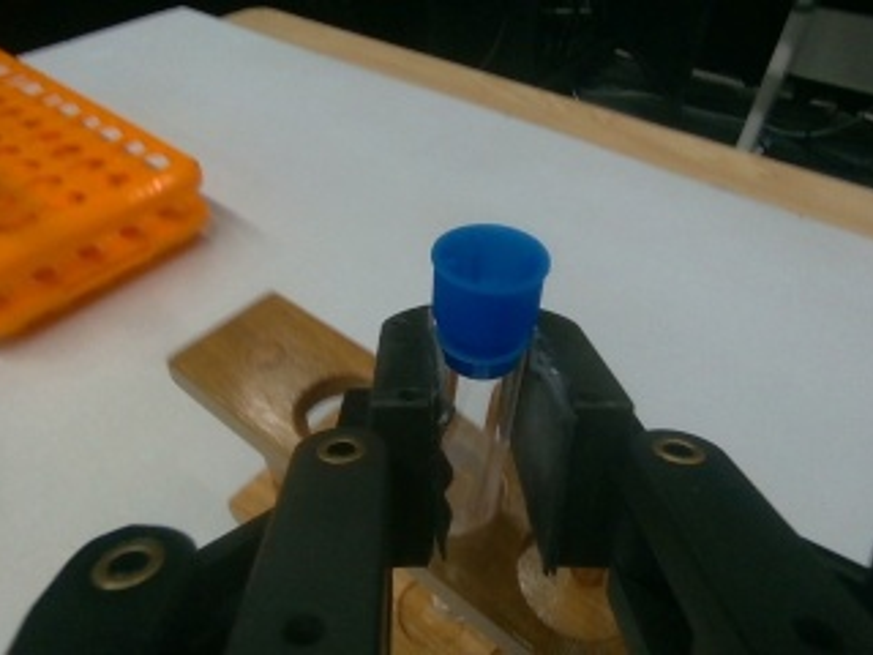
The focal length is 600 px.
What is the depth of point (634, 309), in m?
0.283
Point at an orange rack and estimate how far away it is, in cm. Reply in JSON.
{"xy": [75, 189], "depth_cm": 27.4}
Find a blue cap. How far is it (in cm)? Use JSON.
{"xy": [492, 260], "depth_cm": 6.9}
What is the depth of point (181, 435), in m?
0.233
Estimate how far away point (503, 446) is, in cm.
8.7
